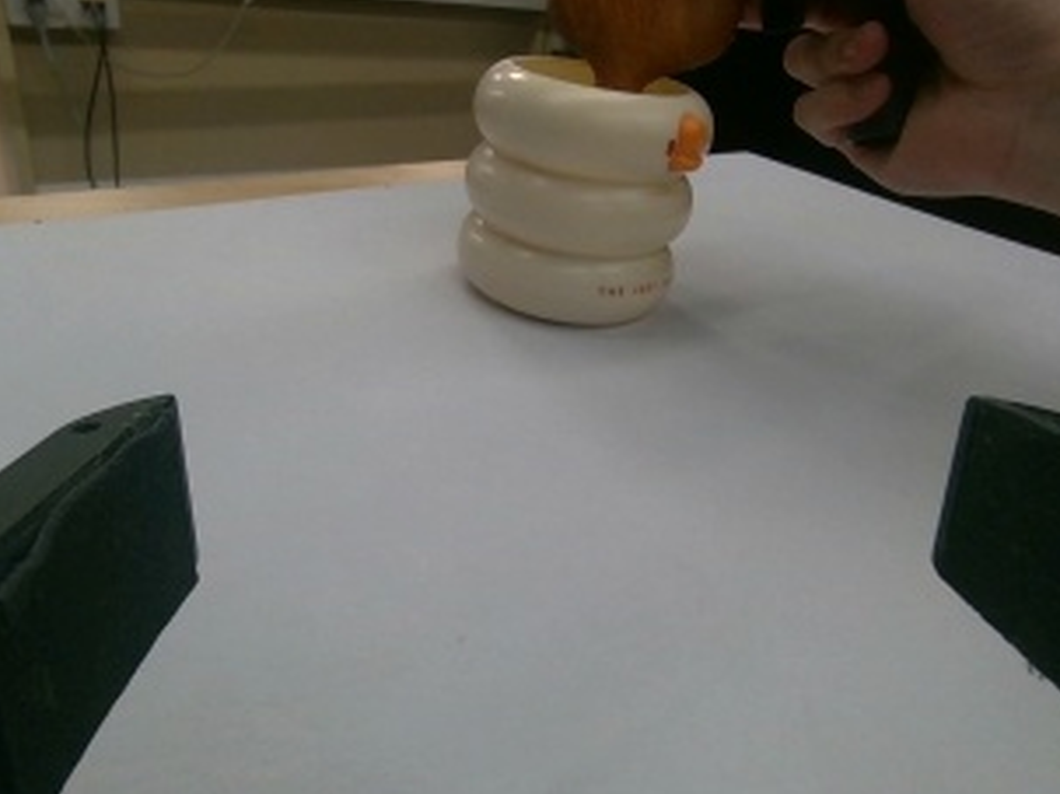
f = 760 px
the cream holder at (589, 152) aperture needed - 4 inches
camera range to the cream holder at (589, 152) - 12 inches
